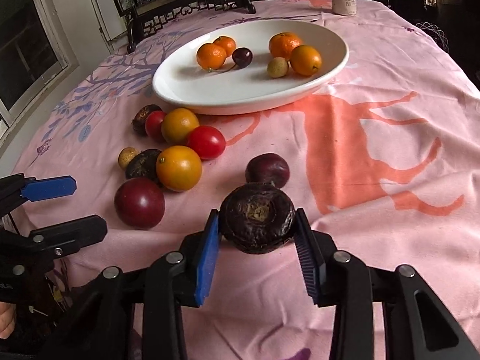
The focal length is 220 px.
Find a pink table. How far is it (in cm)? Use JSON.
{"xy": [425, 212], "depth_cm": 11.7}
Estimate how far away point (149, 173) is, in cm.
16.8
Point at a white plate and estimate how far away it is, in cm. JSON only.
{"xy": [226, 93], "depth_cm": 24.7}
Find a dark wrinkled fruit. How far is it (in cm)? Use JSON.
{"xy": [259, 223], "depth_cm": 10.8}
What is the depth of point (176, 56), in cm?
30.4
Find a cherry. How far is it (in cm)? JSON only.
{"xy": [242, 57], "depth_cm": 26.7}
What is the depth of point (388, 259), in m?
0.11
